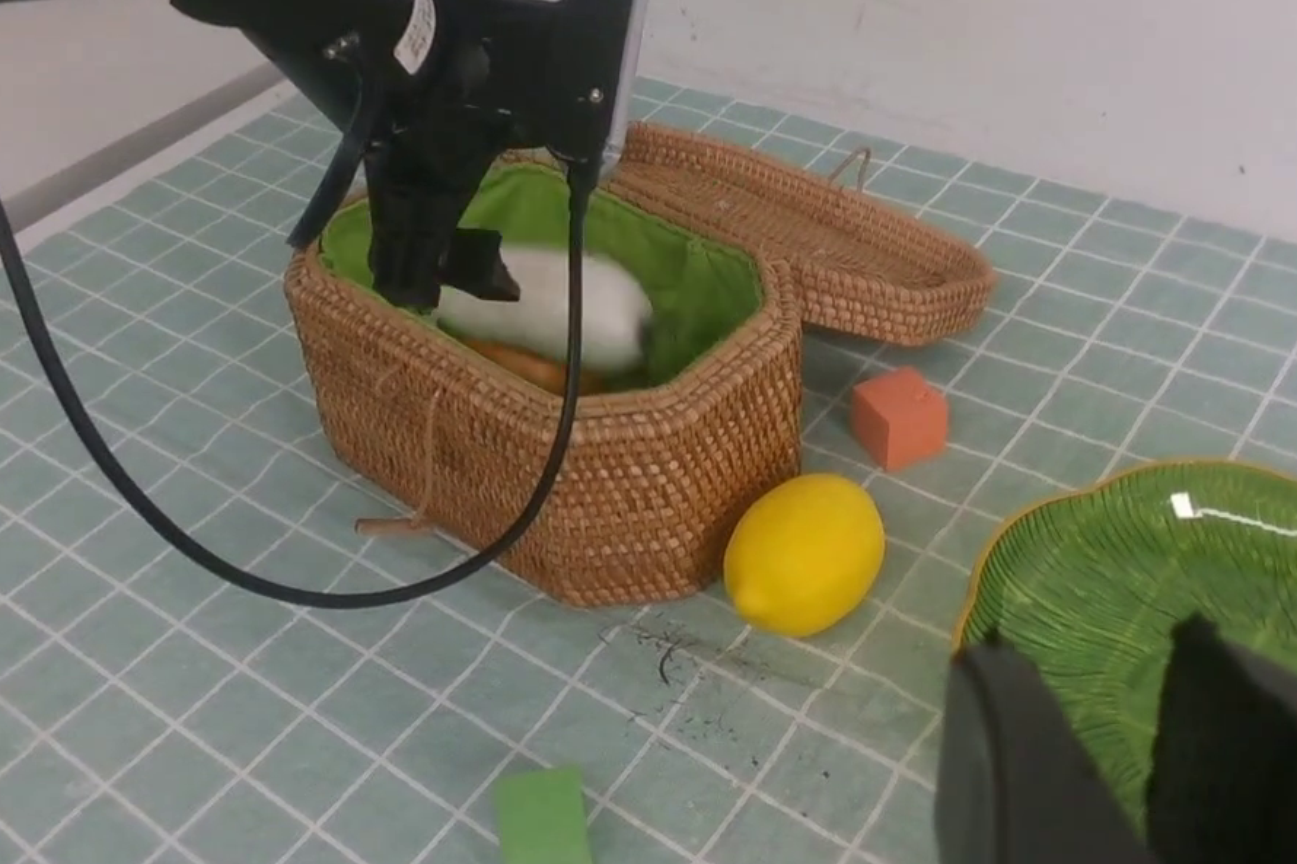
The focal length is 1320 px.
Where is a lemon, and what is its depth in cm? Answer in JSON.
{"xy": [805, 554], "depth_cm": 58.8}
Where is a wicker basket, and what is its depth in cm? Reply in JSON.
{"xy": [436, 418], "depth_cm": 62.5}
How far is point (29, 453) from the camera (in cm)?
79.6
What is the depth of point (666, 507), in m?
0.599
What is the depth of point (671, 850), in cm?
54.7
